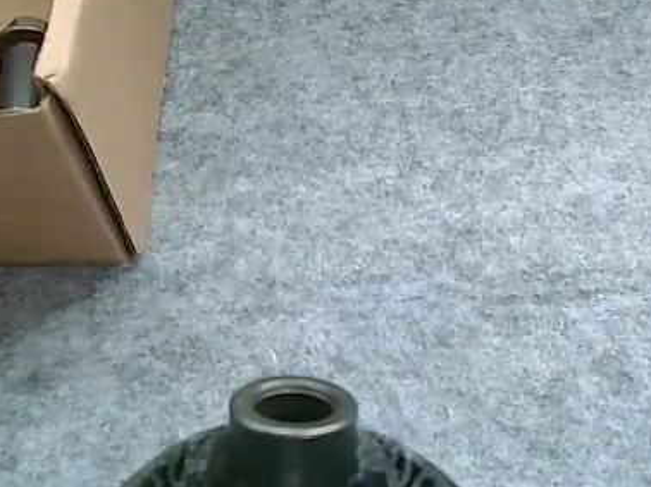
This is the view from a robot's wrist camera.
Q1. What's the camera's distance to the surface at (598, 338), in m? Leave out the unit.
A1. 0.185

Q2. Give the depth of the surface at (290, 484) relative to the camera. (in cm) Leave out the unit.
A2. 10.7

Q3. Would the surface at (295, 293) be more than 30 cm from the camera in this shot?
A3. no

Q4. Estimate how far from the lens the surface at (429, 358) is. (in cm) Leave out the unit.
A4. 18.4

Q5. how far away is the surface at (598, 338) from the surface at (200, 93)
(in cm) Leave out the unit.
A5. 13.2

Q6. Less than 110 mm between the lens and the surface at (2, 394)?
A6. no

